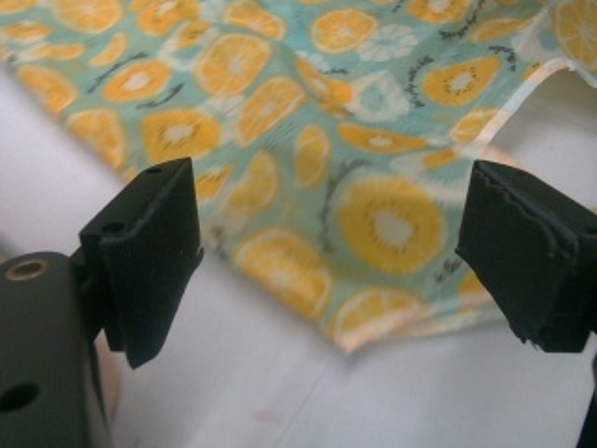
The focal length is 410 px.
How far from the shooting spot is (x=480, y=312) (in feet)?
0.640

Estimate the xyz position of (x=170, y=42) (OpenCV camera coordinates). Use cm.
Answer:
(-8.7, -12.3, 27.5)

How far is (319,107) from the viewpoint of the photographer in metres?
0.223

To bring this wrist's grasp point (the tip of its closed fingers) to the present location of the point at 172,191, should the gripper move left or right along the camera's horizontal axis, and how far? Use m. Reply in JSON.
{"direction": "left", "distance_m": 0.036}

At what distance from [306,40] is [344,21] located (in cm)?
3.4

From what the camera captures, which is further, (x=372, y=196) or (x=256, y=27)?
(x=256, y=27)

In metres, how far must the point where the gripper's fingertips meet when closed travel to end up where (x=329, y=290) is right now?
0.092

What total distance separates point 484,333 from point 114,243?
18.4 centimetres

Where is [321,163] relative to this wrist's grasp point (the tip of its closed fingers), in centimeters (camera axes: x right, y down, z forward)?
(0.5, -2.5, 9.3)

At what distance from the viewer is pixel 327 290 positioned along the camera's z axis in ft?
0.629

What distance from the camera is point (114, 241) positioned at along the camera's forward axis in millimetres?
75

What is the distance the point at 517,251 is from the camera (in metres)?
0.089

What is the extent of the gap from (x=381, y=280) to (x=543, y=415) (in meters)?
0.095

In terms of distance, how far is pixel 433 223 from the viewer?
19.0 centimetres

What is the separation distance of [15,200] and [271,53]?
173 millimetres

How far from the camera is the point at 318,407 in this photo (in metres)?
0.183

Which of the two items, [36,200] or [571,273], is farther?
[36,200]

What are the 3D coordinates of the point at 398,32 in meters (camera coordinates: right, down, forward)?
(0.071, -0.135, 0.284)

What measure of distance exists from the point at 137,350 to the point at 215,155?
0.494ft

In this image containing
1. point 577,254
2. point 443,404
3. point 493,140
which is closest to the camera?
point 577,254

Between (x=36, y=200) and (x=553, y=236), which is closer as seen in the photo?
(x=553, y=236)

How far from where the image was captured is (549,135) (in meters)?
0.258

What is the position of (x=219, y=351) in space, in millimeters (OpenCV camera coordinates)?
(-38, 61, 194)

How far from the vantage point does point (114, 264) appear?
7.6cm

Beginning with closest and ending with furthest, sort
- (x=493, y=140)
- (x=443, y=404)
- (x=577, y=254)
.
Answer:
(x=577, y=254), (x=443, y=404), (x=493, y=140)

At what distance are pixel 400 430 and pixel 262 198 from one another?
0.124 meters

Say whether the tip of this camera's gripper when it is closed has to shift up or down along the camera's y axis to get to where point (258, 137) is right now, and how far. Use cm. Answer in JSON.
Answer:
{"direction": "up", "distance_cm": 4.2}
